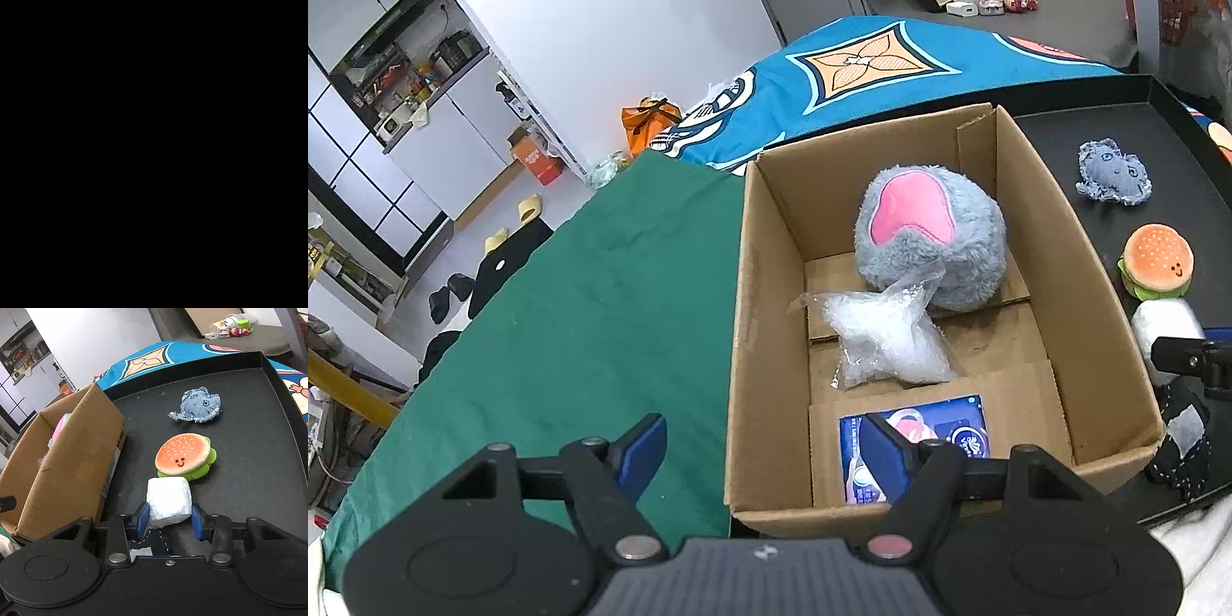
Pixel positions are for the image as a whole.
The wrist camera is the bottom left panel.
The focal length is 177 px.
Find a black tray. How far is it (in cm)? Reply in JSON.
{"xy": [272, 455], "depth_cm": 16.5}
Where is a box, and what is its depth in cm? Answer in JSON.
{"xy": [70, 459], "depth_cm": 14.9}
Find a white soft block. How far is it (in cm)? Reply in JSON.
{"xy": [169, 501], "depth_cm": 12.9}
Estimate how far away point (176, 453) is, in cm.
17.0
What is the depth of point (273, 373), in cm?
19.7
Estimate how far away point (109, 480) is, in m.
0.209
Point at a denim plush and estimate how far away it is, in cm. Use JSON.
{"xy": [196, 405], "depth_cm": 22.0}
